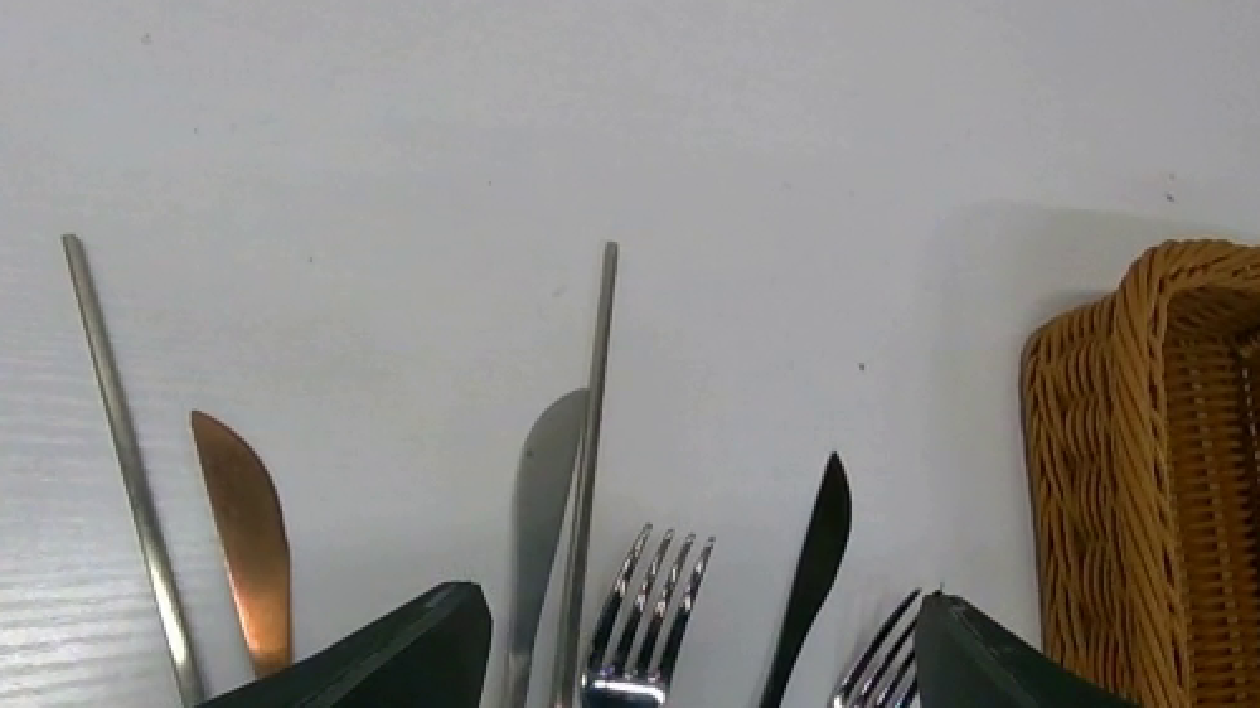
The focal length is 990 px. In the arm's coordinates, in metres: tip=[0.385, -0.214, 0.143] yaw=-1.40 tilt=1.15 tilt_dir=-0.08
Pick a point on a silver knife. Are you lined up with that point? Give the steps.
Silver knife: pixel (558, 434)
Where the gripper would land if it went straight down: (478, 647)
Error right in the picture ≈ 0.018 m
Error up in the picture ≈ 0.060 m
Picture right, in the arm's axes = (cos(yaw), sin(yaw)) = (cos(-1.40), sin(-1.40)) = (0.170, -0.985)
Picture up, in the arm's axes = (-sin(yaw), cos(yaw)) = (0.985, 0.170)
Move = error right × picture right + error up × picture up = 0.018 × (0.170, -0.985) + 0.060 × (0.985, 0.170) = (0.062, -0.008) m
New position = tip + move = (0.385, -0.214) + (0.062, -0.008) = (0.447, -0.222) m
Length of the move = √(0.062² + (-0.008)²) = 0.063 m
Lined up (within 0.02 m)? 0.063 ≥ 0.02, so no
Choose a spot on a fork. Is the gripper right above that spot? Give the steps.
Fork: pixel (623, 691)
Where the gripper would land if it went straight down: (478, 647)
Error right in the picture ≈ 0.041 m
Error up in the picture ≈ -0.010 m
Picture right, in the arm's axes = (cos(yaw), sin(yaw)) = (cos(-1.40), sin(-1.40)) = (0.170, -0.985)
Picture up, in the arm's axes = (-sin(yaw), cos(yaw)) = (0.985, 0.170)
Move = error right × picture right + error up × picture up = 0.041 × (0.170, -0.985) + (-0.010) × (0.985, 0.170) = (-0.003, -0.042) m
New position = tip + move = (0.385, -0.214) + (-0.003, -0.042) = (0.382, -0.256) m
Length of the move = √((-0.003)² + (-0.042)²) = 0.042 m
Lined up (within 0.02 m)? 0.042 ≥ 0.02, so no
